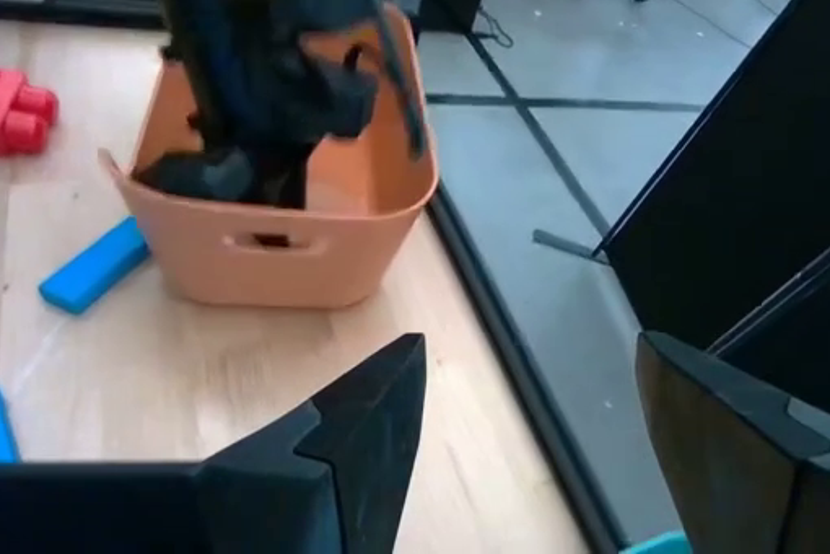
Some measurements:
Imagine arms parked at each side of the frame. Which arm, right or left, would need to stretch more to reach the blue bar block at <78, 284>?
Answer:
Right.
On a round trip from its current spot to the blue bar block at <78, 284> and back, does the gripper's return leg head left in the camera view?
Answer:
No.
